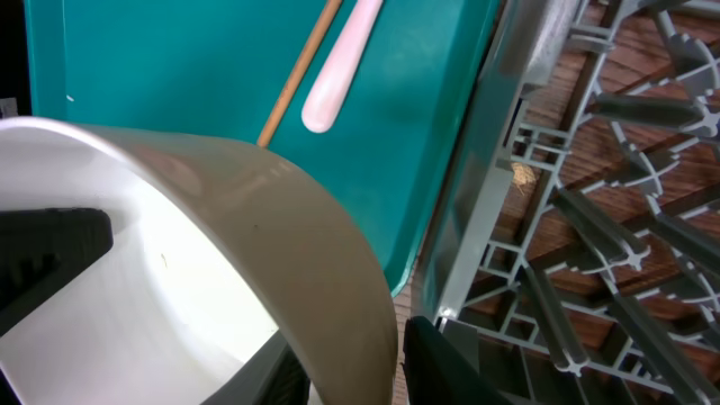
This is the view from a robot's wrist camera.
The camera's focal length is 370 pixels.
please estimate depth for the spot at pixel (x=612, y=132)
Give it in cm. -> 19.2
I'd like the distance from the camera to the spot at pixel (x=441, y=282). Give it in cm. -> 15.9
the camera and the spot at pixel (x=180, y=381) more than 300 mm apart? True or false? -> False
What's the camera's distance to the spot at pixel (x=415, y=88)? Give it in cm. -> 22.1
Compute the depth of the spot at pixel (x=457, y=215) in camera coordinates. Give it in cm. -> 16.7
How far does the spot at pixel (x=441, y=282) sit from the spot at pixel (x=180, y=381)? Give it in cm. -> 10.9
